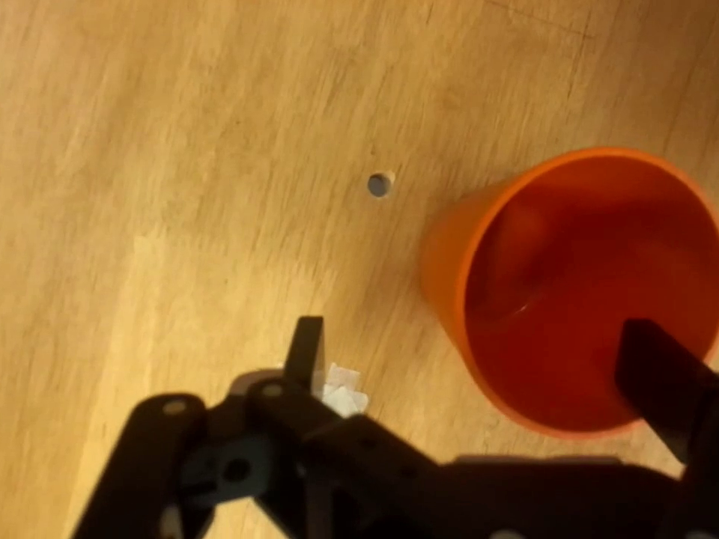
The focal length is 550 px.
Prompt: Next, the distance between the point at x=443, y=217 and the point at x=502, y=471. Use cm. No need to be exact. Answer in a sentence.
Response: The Euclidean distance from the point at x=443, y=217 to the point at x=502, y=471 measures 13cm.

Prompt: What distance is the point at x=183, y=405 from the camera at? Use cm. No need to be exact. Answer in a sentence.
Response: The point at x=183, y=405 is at a depth of 11cm.

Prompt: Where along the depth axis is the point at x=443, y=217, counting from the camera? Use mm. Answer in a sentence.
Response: From the lens, the point at x=443, y=217 is about 215mm away.

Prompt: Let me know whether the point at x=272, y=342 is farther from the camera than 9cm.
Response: Yep

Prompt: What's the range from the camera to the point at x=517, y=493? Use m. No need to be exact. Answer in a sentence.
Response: The point at x=517, y=493 sits 0.09m from the camera.

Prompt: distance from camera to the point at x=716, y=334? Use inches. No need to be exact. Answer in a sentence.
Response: The point at x=716, y=334 sits 6in from the camera.

